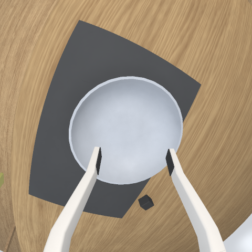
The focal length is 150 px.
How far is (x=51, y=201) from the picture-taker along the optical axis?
0.794 feet

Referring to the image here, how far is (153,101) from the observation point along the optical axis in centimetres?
19.6

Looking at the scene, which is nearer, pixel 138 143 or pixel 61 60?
pixel 61 60

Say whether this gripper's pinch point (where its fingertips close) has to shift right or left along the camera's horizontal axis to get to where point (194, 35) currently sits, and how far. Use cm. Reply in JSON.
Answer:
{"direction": "right", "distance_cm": 10.2}

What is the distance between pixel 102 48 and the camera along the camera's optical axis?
17.4 cm

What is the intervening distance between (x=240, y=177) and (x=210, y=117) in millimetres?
291

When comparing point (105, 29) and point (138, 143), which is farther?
point (138, 143)

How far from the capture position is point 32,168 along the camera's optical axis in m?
0.212

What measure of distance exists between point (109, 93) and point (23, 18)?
1271 mm

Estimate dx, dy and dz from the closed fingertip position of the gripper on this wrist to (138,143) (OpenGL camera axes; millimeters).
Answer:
(11, 0, -85)

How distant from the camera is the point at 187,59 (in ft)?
0.653

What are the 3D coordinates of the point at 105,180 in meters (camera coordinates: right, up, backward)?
(-0.028, -0.077, -0.193)

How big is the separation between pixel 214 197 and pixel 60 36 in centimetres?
51.7

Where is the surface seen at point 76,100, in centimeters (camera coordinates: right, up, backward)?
(-6.9, 3.6, -19.1)

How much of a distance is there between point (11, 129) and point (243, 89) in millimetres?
1496

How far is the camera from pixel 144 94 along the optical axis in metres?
0.191

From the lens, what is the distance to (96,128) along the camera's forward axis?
20.5 cm

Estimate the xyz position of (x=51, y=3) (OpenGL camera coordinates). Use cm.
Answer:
(-58.0, 95.8, -74.9)

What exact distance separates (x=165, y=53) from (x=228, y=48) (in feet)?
0.469

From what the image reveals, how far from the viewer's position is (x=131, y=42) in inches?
7.00

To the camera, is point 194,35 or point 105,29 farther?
point 194,35

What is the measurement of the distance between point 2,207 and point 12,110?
1.497m

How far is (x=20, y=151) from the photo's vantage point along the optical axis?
199mm

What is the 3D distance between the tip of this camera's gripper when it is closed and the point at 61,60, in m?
0.150
